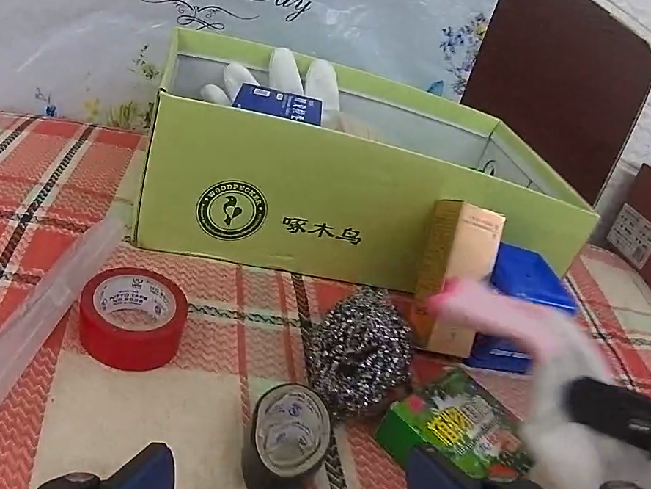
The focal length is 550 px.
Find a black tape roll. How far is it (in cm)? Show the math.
Pixel: (288, 440)
Endpoints: (247, 433), (324, 456)
Size in the image = √((324 − 247)² + (456 − 433)²) = 80 px
Real size ≈ 2.9 cm
Depth = focal length × real size ÷ size in the image = 550 × 2.9 ÷ 80 = 19.9 cm
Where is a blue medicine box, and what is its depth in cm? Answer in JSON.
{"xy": [292, 105], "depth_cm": 33.5}
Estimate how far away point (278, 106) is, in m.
0.328
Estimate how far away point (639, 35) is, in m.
0.416
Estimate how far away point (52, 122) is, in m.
0.382
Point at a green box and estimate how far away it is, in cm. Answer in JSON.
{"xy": [251, 188], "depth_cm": 26.9}
